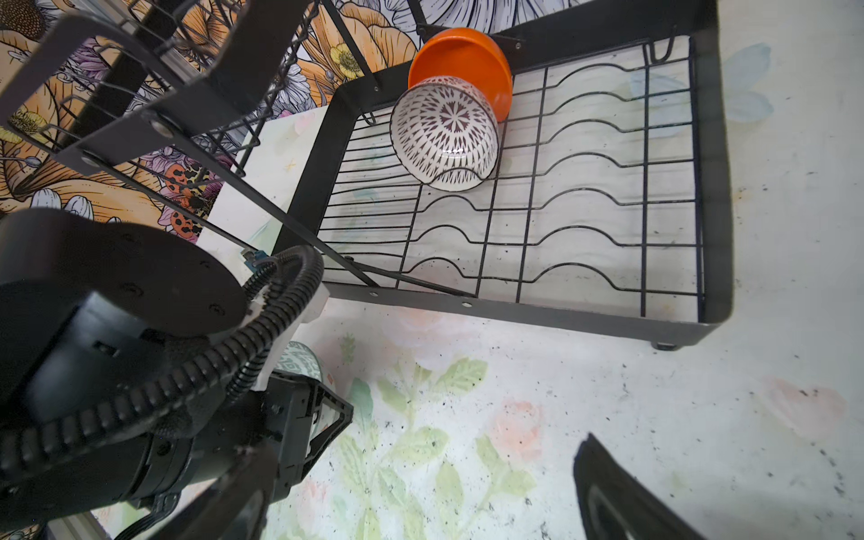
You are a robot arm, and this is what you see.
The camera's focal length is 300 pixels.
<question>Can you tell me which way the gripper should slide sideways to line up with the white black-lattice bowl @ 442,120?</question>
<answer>right</answer>
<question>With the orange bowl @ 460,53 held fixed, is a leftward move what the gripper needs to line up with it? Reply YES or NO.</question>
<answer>NO</answer>
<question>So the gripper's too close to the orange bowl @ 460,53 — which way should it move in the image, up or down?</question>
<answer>down</answer>
